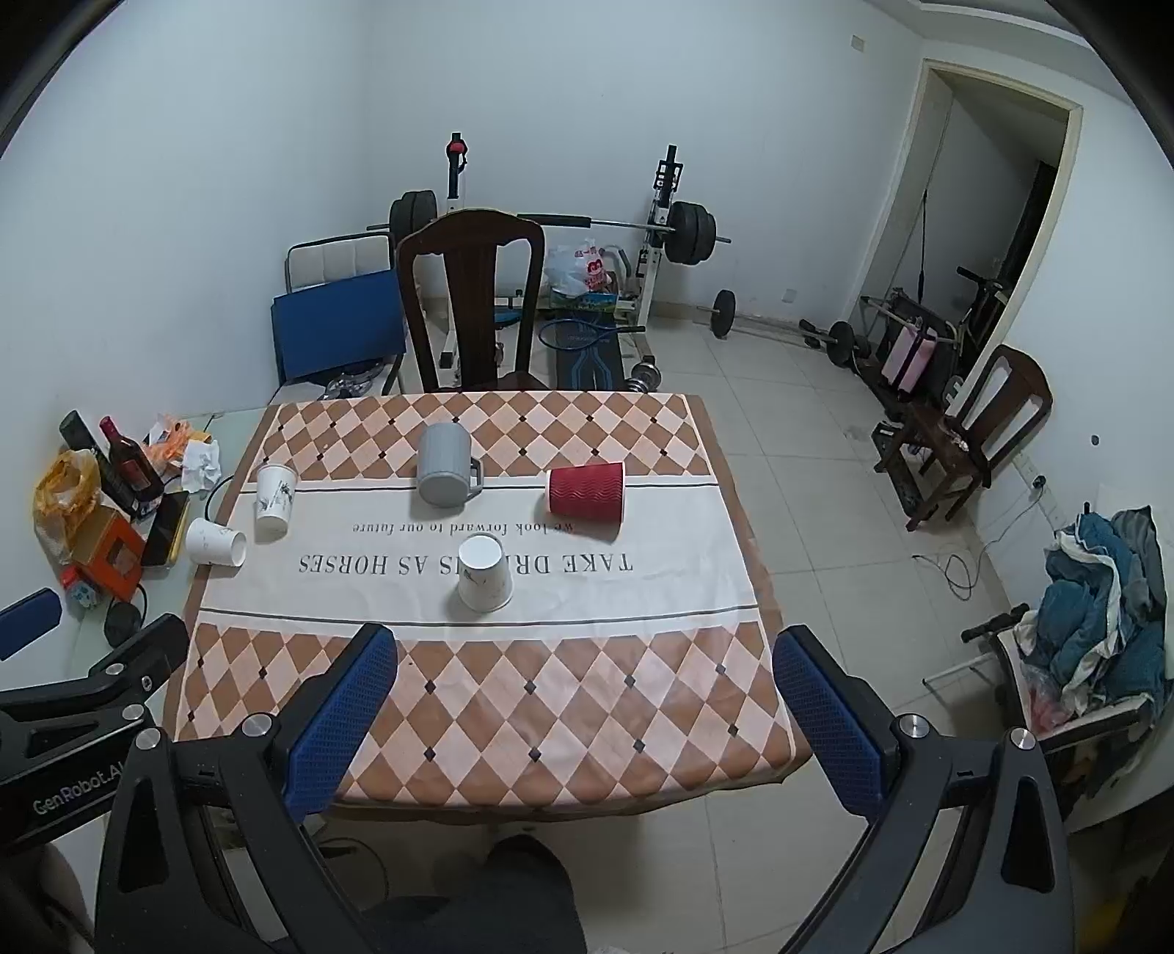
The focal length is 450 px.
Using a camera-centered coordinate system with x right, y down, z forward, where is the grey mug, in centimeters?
(-19.4, -4.9, 61.4)
